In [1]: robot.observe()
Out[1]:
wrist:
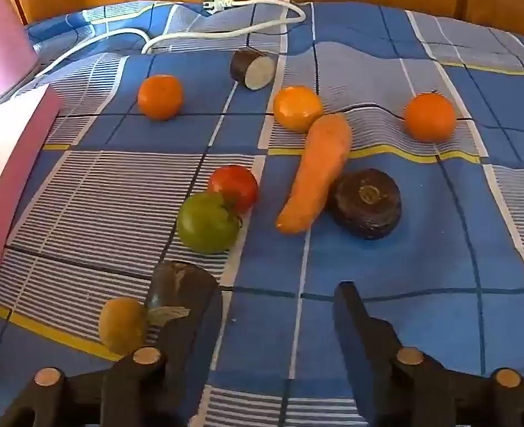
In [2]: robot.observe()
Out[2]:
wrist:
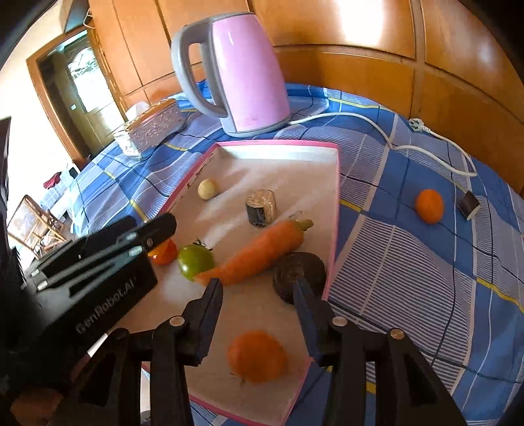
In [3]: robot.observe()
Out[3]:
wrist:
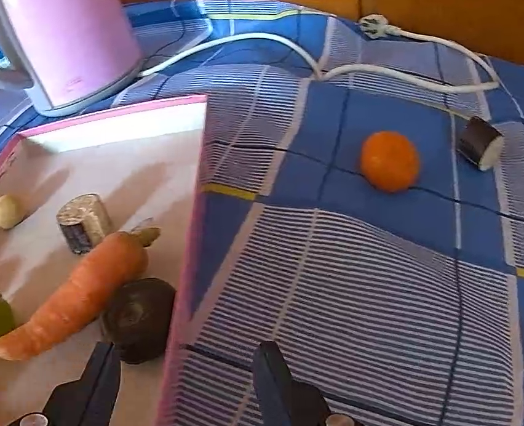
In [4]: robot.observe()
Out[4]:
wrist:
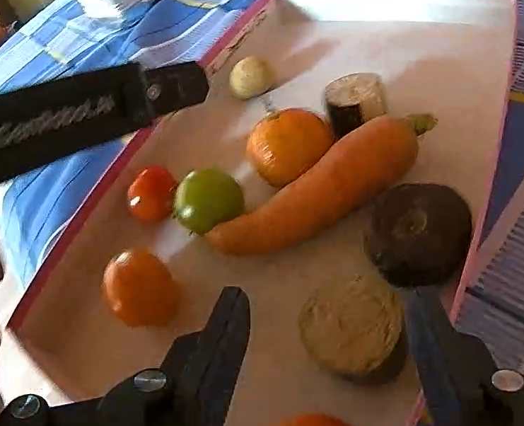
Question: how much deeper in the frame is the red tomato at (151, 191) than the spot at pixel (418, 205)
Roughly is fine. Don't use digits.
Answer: seven centimetres

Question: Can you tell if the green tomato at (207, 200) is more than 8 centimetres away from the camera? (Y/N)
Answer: Y

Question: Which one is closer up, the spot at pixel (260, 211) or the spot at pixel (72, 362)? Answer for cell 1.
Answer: the spot at pixel (72, 362)

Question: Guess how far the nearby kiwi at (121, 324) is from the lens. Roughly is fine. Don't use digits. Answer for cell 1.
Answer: fourteen centimetres

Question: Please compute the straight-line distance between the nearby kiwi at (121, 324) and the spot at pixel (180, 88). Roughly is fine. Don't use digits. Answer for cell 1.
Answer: twenty centimetres

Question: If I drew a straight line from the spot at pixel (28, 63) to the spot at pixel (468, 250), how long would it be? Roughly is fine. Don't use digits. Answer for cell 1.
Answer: fifty-five centimetres

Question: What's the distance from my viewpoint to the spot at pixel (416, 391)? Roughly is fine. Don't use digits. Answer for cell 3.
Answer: sixteen centimetres

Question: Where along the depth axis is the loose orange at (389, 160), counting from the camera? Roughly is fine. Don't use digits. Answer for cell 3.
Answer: twenty-three centimetres

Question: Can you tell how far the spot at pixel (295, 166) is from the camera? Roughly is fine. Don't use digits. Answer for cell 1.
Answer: twenty-three centimetres

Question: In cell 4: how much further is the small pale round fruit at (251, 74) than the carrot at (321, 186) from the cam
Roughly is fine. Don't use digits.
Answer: eight centimetres

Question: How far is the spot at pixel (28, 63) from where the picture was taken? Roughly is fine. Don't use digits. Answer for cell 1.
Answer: thirty-eight centimetres

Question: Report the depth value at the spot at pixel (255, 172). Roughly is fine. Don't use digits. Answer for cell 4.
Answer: twenty-three centimetres

